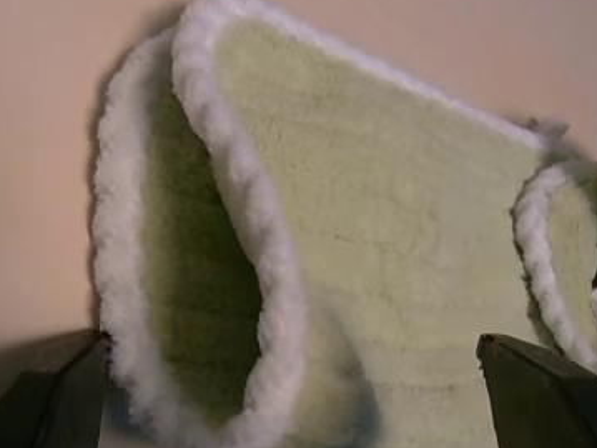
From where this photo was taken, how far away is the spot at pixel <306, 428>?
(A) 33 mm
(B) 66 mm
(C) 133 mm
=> C
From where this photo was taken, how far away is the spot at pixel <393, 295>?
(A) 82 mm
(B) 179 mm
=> B
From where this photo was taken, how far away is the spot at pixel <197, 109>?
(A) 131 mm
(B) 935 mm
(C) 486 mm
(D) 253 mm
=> A
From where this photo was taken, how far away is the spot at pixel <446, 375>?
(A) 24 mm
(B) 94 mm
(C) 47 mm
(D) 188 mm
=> D
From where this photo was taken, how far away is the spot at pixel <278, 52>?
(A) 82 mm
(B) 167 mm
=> B
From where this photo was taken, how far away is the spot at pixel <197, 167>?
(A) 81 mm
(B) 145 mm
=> B
